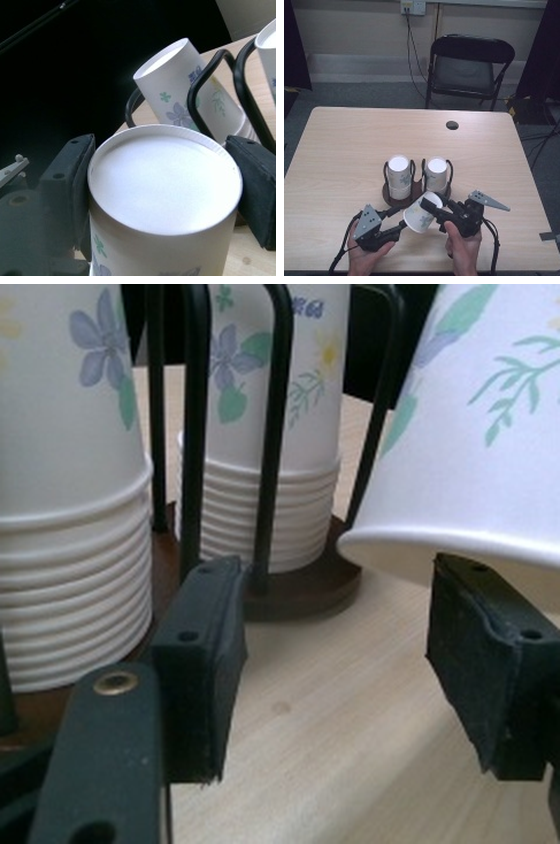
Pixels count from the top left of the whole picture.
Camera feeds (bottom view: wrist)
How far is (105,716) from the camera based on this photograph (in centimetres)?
6.2

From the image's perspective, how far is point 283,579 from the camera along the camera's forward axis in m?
0.219

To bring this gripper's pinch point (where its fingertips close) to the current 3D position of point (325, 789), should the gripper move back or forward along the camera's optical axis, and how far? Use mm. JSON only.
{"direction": "forward", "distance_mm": 36}

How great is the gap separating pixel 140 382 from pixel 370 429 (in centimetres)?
35.4

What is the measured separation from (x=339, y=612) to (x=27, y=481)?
0.141 meters

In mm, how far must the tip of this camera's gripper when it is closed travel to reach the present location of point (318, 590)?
104

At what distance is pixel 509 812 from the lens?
0.488 ft

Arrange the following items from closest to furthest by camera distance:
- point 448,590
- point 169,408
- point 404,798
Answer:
point 448,590
point 404,798
point 169,408

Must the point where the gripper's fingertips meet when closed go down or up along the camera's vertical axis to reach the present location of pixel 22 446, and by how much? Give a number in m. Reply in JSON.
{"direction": "up", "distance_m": 0.035}

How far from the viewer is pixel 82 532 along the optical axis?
0.134 metres

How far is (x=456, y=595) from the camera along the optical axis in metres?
0.088

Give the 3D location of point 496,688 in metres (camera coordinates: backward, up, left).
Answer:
(-0.074, -0.018, -0.032)

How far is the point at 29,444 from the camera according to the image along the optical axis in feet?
0.384

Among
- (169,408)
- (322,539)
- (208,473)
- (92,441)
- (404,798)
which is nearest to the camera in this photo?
(92,441)

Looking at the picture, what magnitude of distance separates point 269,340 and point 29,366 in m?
0.089

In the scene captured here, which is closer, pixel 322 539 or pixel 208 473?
pixel 208 473

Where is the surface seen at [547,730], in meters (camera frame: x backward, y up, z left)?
(-0.072, -0.024, -0.038)

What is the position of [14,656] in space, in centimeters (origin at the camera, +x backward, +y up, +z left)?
(-14.2, -2.6, 7.4)

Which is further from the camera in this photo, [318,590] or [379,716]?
[318,590]

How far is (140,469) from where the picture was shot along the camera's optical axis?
149mm

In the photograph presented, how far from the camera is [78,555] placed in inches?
5.30

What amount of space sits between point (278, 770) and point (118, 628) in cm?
6.6

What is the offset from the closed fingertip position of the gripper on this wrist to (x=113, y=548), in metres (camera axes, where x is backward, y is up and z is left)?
(-0.031, 0.012, 0.059)

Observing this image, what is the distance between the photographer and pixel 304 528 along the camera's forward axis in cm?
21.9

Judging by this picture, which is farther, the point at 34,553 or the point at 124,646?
the point at 124,646
